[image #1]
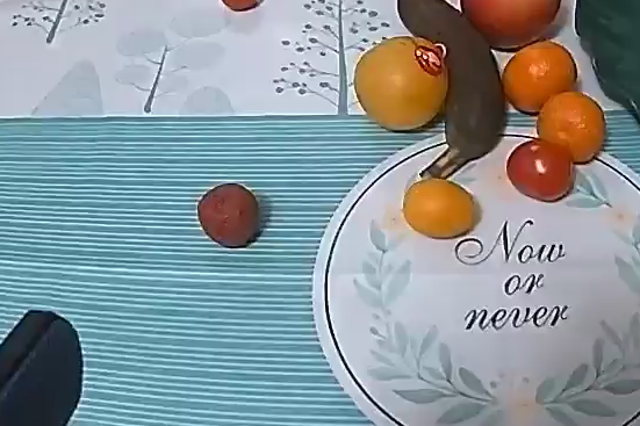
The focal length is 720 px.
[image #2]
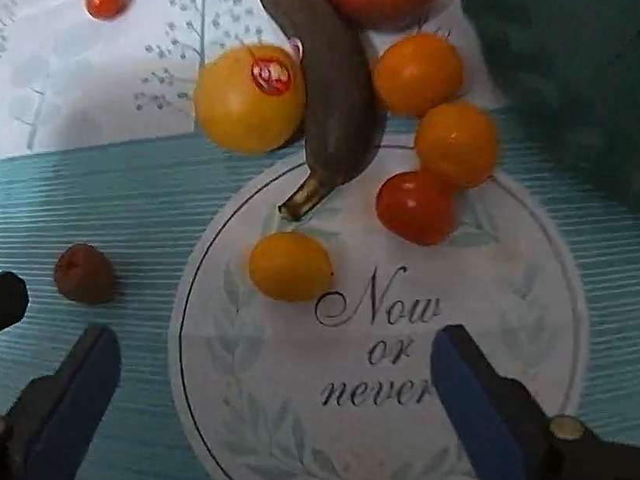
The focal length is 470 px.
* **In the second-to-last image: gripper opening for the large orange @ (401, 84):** 0.05 m
